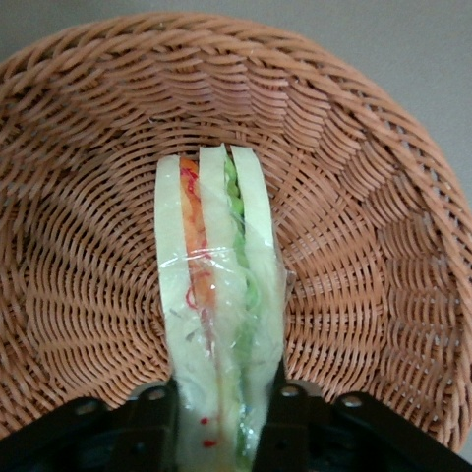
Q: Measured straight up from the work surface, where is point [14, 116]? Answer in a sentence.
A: It's 4.7 centimetres up.
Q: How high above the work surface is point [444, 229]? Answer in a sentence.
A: It's 5.8 centimetres up.
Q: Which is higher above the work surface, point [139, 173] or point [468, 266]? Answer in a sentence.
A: It's point [468, 266].
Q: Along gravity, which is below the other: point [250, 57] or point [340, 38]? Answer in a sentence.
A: Point [340, 38] is lower.
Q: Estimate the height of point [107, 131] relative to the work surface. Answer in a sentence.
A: Its height is 1.7 centimetres.
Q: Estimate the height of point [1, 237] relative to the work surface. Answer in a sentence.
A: It's 2.3 centimetres up.
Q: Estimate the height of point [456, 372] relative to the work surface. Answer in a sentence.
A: It's 5.6 centimetres up.
